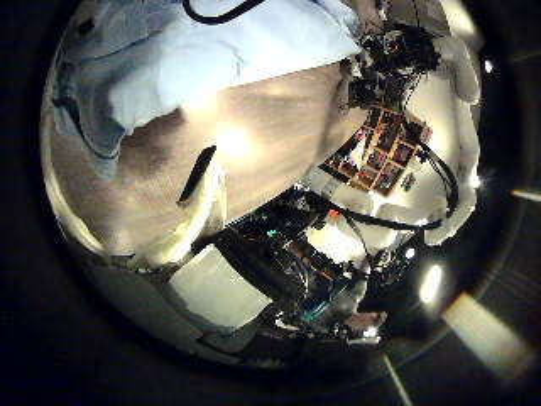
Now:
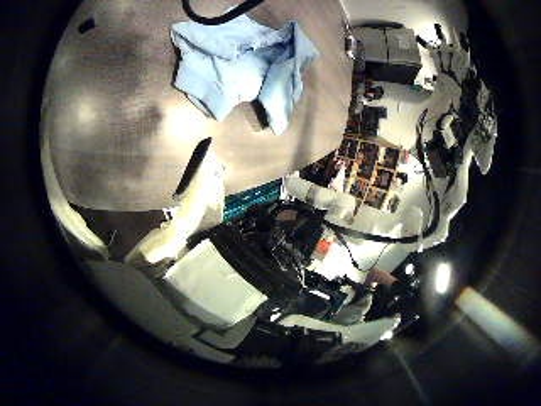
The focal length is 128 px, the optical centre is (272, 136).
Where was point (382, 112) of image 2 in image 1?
[410, 81]
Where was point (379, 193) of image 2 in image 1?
[396, 168]
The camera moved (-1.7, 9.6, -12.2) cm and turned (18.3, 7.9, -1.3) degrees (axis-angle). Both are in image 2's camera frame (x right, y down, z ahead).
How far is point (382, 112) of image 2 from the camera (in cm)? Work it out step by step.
Match in image 1: (410, 81)
Lens distortion: too large to triangulate
Depth ≈ 168.7 cm
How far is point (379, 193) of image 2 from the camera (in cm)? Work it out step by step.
Match in image 1: (396, 168)
Lens distortion: too large to triangulate
Depth ≈ 175.7 cm
